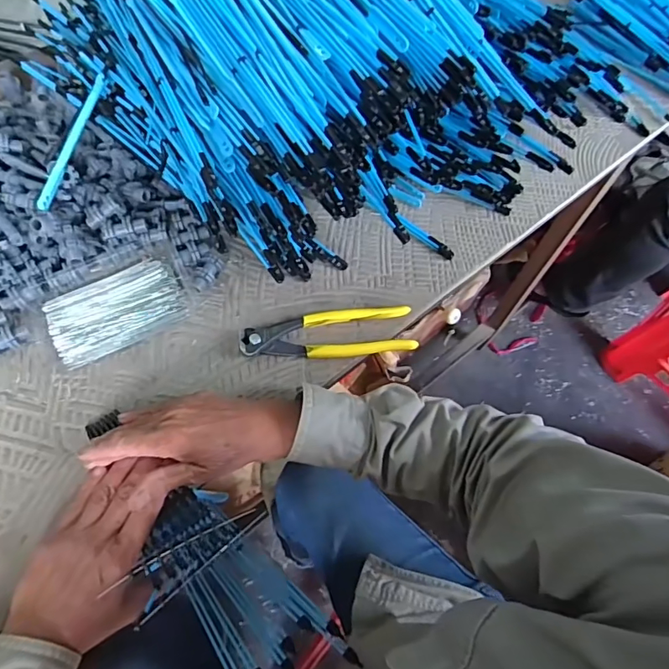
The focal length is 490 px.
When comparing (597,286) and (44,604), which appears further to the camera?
(597,286)

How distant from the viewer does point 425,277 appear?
52.1 cm

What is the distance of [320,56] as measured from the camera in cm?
41.6

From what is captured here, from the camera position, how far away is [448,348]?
1162 mm

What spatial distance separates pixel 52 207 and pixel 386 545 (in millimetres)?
506

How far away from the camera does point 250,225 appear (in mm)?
468

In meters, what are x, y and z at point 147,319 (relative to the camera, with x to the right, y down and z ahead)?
(-0.183, -0.014, 0.484)

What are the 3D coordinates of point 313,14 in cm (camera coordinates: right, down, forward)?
(-1.8, -27.3, 42.2)

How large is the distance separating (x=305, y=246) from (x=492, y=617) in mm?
354

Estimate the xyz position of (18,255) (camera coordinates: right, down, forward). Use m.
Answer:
(-0.306, -0.077, 0.479)

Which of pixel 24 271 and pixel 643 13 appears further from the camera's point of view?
pixel 643 13

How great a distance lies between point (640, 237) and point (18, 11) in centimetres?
106.0

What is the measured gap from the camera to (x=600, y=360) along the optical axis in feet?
4.30

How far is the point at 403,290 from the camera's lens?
511 millimetres

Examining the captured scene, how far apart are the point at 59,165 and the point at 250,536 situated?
2.649ft

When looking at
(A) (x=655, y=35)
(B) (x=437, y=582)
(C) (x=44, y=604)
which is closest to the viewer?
(C) (x=44, y=604)

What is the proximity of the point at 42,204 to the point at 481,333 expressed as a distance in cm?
96.4

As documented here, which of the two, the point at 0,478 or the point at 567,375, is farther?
the point at 567,375

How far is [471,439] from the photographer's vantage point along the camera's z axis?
40.1 centimetres

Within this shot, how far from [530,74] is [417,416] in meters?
0.41

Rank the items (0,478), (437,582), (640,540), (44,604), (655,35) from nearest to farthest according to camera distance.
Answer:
(640,540) → (44,604) → (0,478) → (437,582) → (655,35)

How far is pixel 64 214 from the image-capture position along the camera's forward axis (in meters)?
0.49

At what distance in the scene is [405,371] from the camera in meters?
1.11
